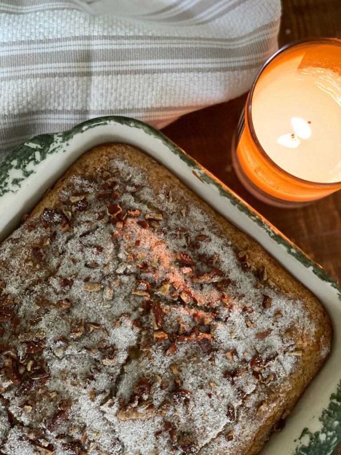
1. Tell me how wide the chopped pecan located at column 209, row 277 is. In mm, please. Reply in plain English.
8 millimeters
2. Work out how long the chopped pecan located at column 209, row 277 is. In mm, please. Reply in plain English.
around 21 millimeters
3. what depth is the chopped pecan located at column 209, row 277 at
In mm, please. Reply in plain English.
Maybe 452 millimeters.
